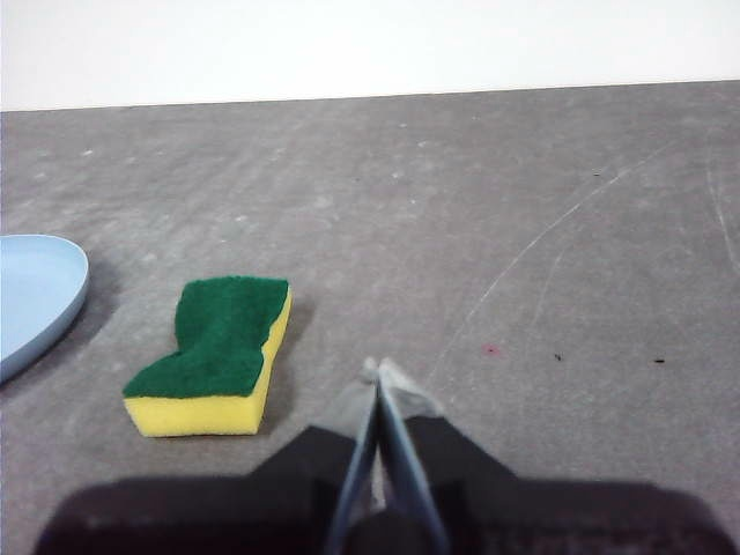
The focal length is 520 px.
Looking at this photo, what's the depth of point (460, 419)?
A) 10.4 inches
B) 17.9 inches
A)
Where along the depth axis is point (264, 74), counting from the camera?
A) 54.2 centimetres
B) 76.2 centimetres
B)
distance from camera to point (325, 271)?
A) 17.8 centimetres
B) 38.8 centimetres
B)
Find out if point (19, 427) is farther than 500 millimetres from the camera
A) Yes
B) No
B)
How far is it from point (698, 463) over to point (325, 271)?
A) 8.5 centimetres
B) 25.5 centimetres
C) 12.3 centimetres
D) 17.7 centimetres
B)
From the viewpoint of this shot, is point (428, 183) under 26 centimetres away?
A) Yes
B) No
B)
